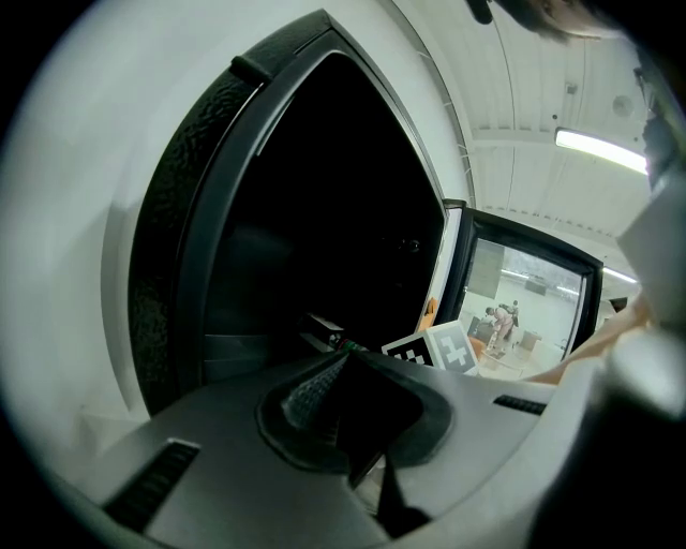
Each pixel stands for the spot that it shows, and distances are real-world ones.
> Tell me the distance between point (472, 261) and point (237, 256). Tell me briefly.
Estimated: 48 centimetres.
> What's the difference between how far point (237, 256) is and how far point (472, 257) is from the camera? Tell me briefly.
5 centimetres, approximately.
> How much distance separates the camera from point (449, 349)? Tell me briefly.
Roughly 14 centimetres from the viewpoint.
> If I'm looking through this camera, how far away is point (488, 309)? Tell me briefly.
About 25 centimetres from the camera.
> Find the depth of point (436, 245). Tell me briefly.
Approximately 29 centimetres.
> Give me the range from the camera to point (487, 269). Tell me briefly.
Estimated at 26 centimetres.
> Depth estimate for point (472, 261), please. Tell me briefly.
Its depth is about 27 centimetres.
